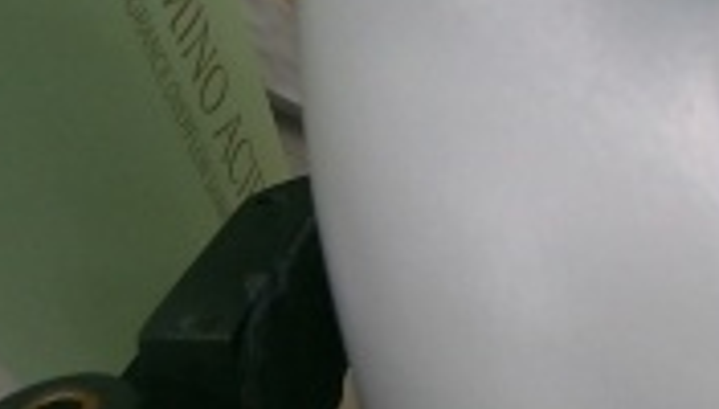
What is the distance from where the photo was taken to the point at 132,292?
0.443ft

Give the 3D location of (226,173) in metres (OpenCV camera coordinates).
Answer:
(-0.019, -0.005, 0.140)

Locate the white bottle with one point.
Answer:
(716, 247)

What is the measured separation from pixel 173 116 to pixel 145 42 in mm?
13

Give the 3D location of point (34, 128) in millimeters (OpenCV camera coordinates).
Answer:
(-38, -9, 115)

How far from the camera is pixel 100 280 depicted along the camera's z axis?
0.447 ft

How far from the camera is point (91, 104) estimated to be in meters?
0.118

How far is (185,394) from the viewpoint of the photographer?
0.249ft

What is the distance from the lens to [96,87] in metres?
0.118

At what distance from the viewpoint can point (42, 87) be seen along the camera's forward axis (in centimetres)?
11.2

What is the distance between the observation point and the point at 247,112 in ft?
0.478

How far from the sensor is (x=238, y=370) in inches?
2.94
